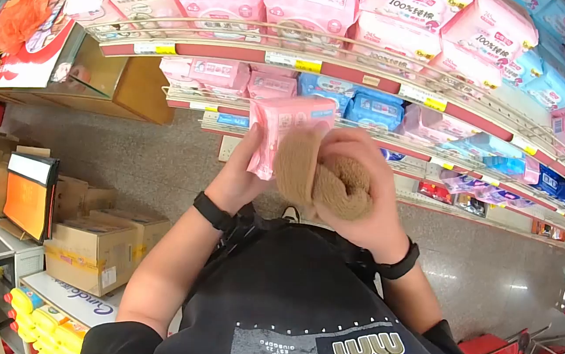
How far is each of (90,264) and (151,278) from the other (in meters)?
0.807

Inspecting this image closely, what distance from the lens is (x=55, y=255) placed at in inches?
33.75

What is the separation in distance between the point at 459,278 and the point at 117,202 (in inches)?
92.51

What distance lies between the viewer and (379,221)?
0.264 metres

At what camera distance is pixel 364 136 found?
27.1 centimetres

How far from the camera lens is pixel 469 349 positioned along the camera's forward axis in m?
1.231

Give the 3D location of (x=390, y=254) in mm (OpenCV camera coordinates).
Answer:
(124, 85, 281)

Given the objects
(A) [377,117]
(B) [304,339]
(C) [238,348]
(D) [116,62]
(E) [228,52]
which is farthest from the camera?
(D) [116,62]

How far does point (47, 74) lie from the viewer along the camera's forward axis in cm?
61.3

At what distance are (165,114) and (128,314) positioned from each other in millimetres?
1406

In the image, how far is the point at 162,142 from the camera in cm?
155.6

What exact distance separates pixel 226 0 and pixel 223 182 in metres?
0.226

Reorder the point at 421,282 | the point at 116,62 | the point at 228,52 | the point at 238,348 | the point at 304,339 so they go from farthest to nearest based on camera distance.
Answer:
the point at 116,62 → the point at 228,52 → the point at 421,282 → the point at 304,339 → the point at 238,348

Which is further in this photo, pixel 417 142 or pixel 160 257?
pixel 417 142

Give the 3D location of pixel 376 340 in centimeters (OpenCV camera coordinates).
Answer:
(8.4, 14.2, 19.7)

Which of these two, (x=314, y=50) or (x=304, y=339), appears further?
(x=314, y=50)

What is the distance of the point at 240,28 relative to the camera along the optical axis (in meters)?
0.305

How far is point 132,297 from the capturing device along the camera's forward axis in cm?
31.4

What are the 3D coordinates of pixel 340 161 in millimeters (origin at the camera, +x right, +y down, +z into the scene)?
(51, -14, 239)

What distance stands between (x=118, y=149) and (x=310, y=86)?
1476 millimetres

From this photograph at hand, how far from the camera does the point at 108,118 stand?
5.113ft

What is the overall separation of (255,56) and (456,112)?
0.317 metres

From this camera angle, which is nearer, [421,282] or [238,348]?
[238,348]
